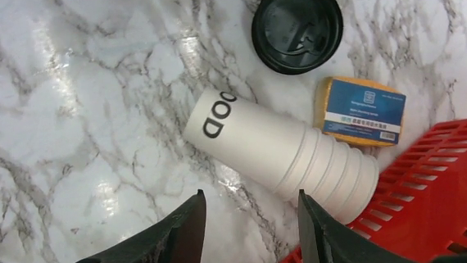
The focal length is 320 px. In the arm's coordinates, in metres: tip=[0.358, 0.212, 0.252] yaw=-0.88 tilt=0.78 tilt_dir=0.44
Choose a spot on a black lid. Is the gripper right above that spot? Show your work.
Black lid: at (297, 19)
Going straight down, the gripper lands at: (215, 158)
Error right in the picture ≈ 0.092 m
Error up in the picture ≈ 0.146 m
Picture right, in the arm's axes = (cos(yaw), sin(yaw)) = (cos(-0.88), sin(-0.88)) = (0.637, -0.771)
Picture up, in the arm's axes = (-sin(yaw), cos(yaw)) = (0.771, 0.637)
Move = error right × picture right + error up × picture up = 0.092 × (0.637, -0.771) + 0.146 × (0.771, 0.637) = (0.171, 0.022) m
Target = tip + move = (0.358, 0.212) + (0.171, 0.022) = (0.529, 0.234) m
Length of the move = √(0.171² + 0.022²) = 0.172 m
Lined up (within 0.02 m)? 0.172 ≥ 0.02, so no
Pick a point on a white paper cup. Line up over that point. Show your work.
White paper cup: at (257, 141)
Going straight down, the gripper lands at: (215, 158)
Error right in the picture ≈ 0.039 m
Error up in the picture ≈ 0.019 m
Picture right, in the arm's axes = (cos(yaw), sin(yaw)) = (cos(-0.88), sin(-0.88)) = (0.637, -0.771)
Picture up, in the arm's axes = (-sin(yaw), cos(yaw)) = (0.771, 0.637)
Move = error right × picture right + error up × picture up = 0.039 × (0.637, -0.771) + 0.019 × (0.771, 0.637) = (0.039, -0.018) m
Target = tip + move = (0.358, 0.212) + (0.039, -0.018) = (0.397, 0.194) m
Length of the move = √(0.039² + (-0.018)²) = 0.043 m
Already lined up (within 0.02 m)? 0.043 ≥ 0.02, so no
